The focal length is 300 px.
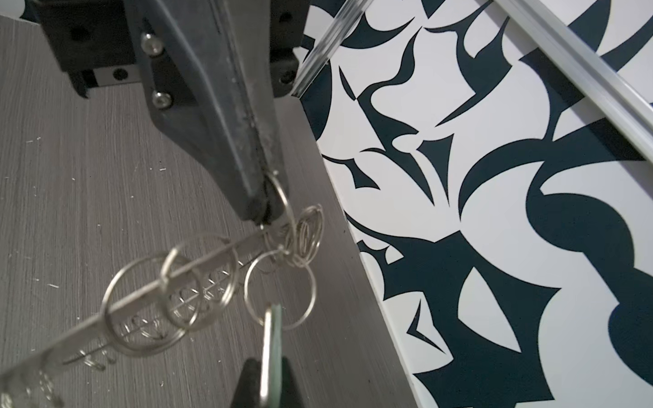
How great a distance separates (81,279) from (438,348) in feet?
1.809

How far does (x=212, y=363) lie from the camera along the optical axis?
354 millimetres

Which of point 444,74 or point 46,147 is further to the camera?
point 444,74

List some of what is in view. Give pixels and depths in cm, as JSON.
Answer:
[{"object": "pale key", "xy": [272, 333], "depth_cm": 8.7}]

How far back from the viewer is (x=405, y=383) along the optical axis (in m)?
0.551

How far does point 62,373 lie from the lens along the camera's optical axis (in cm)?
25.3

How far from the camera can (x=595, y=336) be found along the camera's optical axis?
44.6cm

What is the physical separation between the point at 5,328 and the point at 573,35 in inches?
27.76

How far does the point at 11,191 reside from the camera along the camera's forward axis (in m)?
0.285

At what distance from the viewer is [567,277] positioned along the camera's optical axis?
0.466m

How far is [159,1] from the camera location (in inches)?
2.81

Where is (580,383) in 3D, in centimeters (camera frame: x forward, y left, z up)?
(45.3, -30.6, -20.9)

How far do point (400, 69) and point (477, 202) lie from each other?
278 mm

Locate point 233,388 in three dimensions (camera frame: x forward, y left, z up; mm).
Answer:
(358, 115, -211)

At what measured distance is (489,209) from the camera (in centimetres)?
52.7

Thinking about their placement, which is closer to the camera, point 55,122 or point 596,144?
point 55,122

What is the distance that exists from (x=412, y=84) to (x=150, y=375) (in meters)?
0.608

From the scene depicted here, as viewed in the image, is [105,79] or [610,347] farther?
[610,347]
